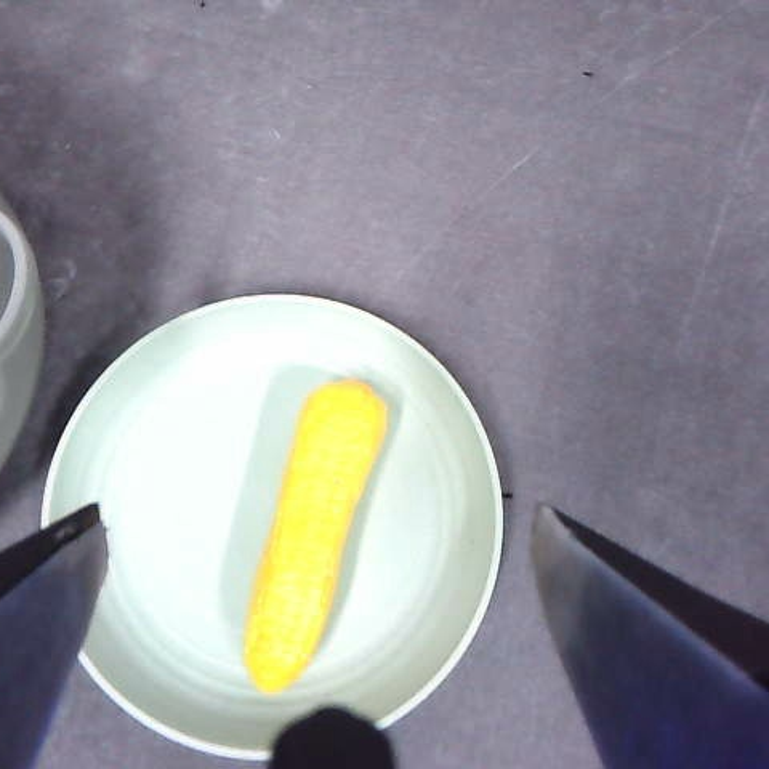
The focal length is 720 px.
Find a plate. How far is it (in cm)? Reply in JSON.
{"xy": [164, 483], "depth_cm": 34.2}
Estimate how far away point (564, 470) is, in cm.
34.5
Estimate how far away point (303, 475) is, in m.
0.31
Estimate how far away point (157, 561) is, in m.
0.33
